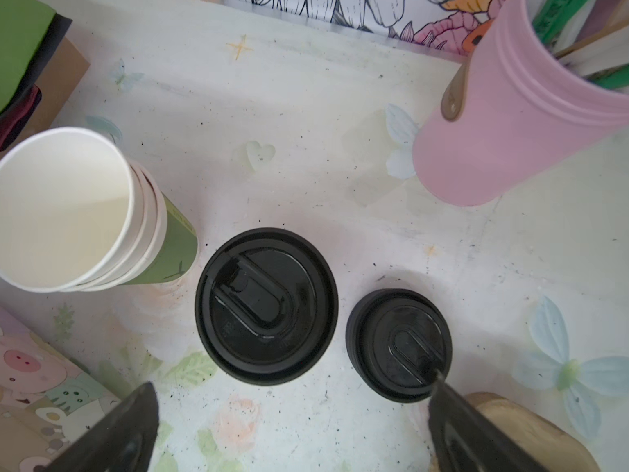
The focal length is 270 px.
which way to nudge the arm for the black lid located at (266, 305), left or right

left

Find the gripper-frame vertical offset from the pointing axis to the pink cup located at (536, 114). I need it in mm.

76 up

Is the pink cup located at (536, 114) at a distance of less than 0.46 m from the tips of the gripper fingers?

yep

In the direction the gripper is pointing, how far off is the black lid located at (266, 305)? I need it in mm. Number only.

63

